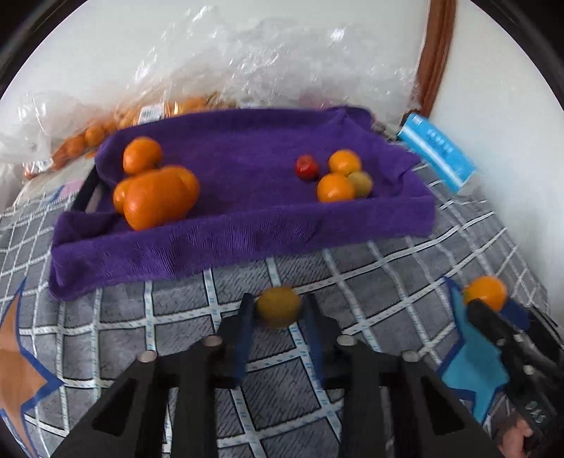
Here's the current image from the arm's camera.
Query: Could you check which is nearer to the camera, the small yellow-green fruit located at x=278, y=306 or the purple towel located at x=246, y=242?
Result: The small yellow-green fruit.
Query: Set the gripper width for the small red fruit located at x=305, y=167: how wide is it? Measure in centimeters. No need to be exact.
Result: 2 cm.
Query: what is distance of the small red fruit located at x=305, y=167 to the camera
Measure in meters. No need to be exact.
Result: 0.19 m.
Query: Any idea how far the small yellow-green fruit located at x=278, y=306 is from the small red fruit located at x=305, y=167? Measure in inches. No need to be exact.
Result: 5 in.
